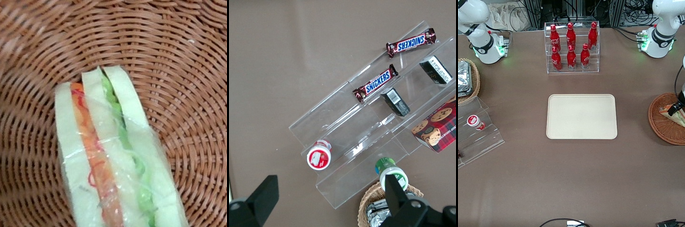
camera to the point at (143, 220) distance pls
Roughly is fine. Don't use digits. fourteen centimetres
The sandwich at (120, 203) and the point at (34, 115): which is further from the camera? the point at (34, 115)
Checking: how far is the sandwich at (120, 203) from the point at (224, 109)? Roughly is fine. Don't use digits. eleven centimetres
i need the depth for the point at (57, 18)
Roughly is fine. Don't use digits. twenty-three centimetres
